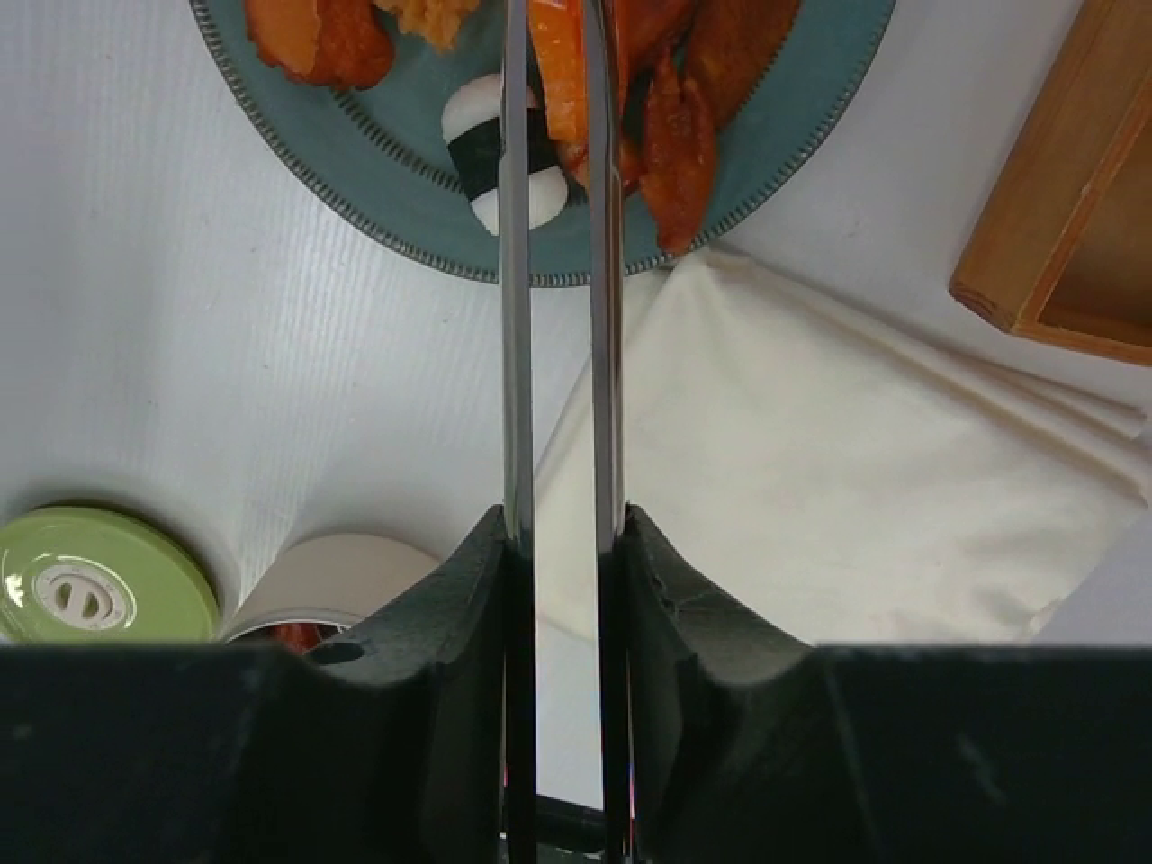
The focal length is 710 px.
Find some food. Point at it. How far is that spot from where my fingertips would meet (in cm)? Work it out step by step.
Where the fingertips would meet: at (567, 514), depth ≈ 14.9 cm
Food: at (330, 44), depth ≈ 20.7 cm
Forward = object depth - fingertip depth = 20.7 - 14.9 = 5.8 cm
Right of the fingertips ≈ -7.1 cm
Down from the fingertips ≈ -13.3 cm
Distance = sqrt(forward^2 + right^2 + down^2) = sqrt(5.8^2 + (-7.1)^2 + (-13.3)^2) = 16.2 cm
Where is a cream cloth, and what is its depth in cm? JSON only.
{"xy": [877, 486], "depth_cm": 29.3}
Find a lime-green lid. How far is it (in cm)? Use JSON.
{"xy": [90, 575], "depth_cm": 34.1}
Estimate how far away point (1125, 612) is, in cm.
34.6
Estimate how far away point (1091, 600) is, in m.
0.343
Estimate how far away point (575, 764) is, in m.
0.413
